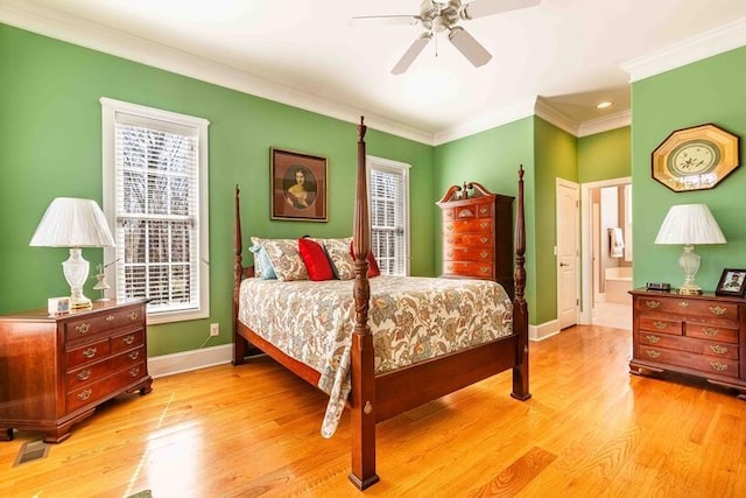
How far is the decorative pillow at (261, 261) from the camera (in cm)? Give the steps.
Endpoints: (256, 243), (267, 280)
True size: about 35.4 cm
Apparent size = sqrt((267 - 256)^2 + (280 - 243)^2) = 39 px
Focal length: about 330 px
Depth = focal length * true size / apparent size = 330 * 35.4 / 39 = 299.5 cm
